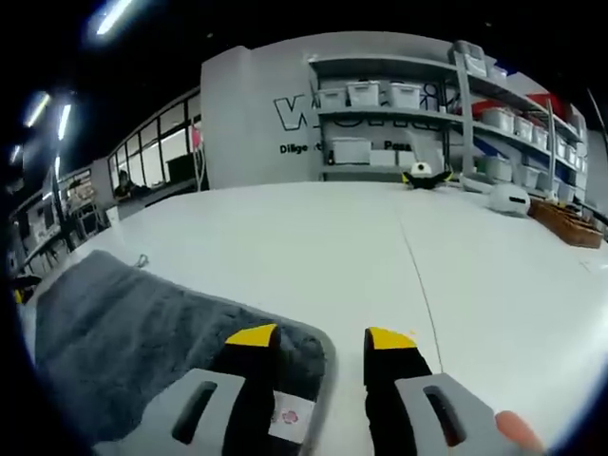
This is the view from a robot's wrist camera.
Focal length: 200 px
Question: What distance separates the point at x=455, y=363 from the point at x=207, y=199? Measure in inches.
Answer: 33.5 in or so.

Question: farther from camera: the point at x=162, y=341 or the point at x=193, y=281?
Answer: The farther one is the point at x=193, y=281.

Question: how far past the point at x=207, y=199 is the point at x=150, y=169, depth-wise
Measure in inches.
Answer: My estimate is 106.0 in.

